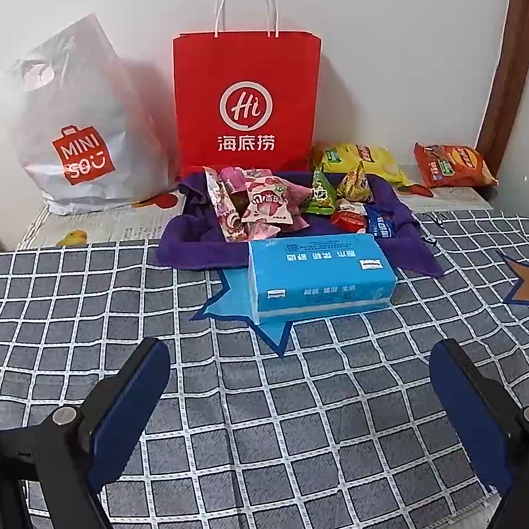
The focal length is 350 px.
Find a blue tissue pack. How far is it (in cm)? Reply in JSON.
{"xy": [316, 275], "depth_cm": 36.9}
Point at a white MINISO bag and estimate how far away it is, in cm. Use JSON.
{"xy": [77, 122], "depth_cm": 42.6}
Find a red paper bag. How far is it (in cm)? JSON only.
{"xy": [243, 86], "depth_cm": 50.7}
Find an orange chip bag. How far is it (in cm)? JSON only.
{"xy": [444, 163], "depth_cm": 70.1}
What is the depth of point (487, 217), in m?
0.603
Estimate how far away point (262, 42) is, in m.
0.466
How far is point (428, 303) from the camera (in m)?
0.424
